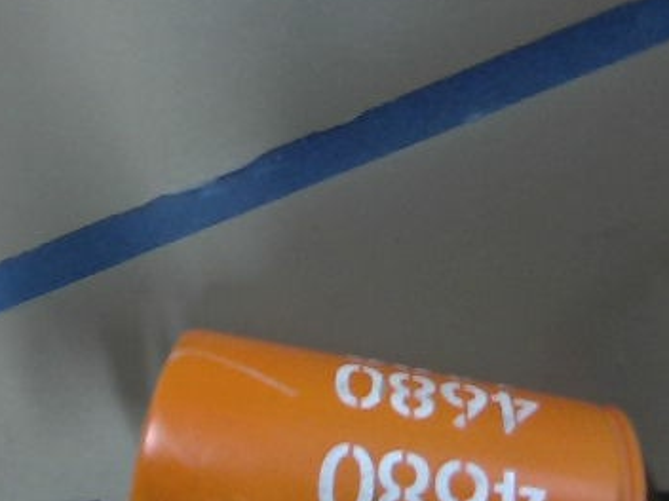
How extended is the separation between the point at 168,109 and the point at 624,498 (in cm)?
10.7

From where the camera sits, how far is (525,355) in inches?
6.93

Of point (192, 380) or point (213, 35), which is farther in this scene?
point (213, 35)

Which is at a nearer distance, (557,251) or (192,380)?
(192,380)

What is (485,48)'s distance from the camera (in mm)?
169

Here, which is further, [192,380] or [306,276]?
[306,276]

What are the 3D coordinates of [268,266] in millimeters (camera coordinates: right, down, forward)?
(-13, 3, 175)

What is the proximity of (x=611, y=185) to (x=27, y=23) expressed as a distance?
4.69 inches

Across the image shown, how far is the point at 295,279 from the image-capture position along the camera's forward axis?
17.6cm

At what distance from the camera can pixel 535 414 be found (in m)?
0.148

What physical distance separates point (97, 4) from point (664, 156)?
114 millimetres

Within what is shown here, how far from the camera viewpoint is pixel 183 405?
141 mm

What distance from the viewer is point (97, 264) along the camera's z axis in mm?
177

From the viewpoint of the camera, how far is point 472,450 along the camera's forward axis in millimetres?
141

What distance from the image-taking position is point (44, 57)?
17.2 cm

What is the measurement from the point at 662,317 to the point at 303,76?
0.084m

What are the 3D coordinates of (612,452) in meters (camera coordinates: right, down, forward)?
(0.044, 0.032, 0.144)

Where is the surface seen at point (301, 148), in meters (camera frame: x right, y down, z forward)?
(-0.007, -0.020, 0.172)

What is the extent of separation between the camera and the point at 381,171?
17.2cm

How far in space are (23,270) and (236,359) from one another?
0.189 feet
